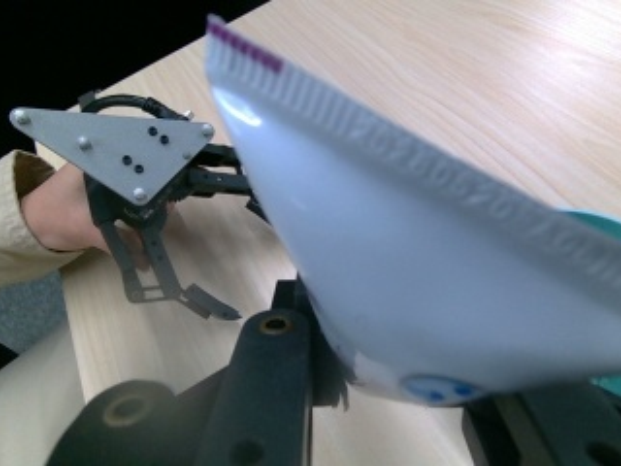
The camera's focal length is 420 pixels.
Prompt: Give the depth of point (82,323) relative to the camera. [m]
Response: 0.343 meters.

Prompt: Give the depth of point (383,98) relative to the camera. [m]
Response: 0.403 meters.

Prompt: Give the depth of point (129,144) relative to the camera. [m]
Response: 0.225 meters.

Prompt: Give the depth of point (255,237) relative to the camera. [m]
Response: 0.355 meters.

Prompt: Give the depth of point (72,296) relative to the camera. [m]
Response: 0.360 meters.

